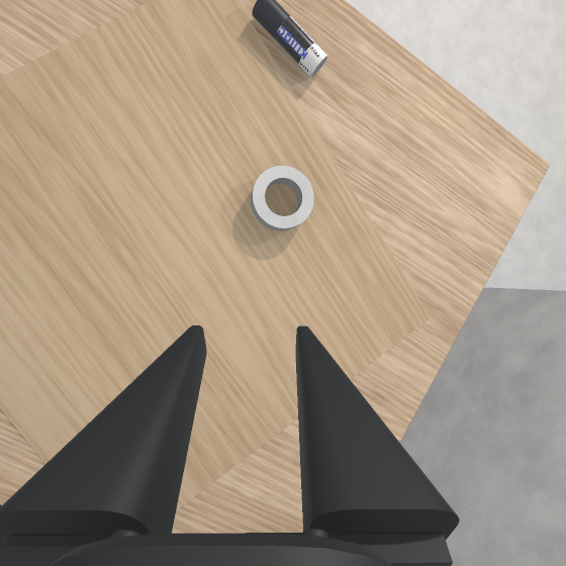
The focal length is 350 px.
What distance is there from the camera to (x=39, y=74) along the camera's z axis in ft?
0.895

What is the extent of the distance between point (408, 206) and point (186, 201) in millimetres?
206

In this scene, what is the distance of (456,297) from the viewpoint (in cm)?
34.4

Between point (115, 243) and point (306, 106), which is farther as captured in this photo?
point (306, 106)

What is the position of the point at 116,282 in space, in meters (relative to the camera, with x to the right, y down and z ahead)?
(-0.137, 0.000, 0.286)

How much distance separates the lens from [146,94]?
11.31 inches

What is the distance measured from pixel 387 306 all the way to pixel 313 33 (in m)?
0.257

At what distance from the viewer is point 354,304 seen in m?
0.324

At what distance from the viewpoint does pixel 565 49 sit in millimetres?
1233

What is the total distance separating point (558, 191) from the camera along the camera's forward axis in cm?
123.9

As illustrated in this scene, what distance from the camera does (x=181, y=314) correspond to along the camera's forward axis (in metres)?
0.296

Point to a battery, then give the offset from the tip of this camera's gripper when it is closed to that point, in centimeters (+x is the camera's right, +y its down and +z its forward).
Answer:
[289,35], offset (1.8, -22.7, 15.8)

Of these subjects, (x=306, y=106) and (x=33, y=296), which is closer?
(x=33, y=296)

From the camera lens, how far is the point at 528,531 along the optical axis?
1.521 ft

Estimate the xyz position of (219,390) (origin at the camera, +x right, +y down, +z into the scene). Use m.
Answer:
(-0.055, 0.094, 0.303)

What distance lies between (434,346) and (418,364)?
0.024 metres

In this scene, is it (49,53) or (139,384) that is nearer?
(139,384)

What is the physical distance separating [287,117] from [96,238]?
192 millimetres
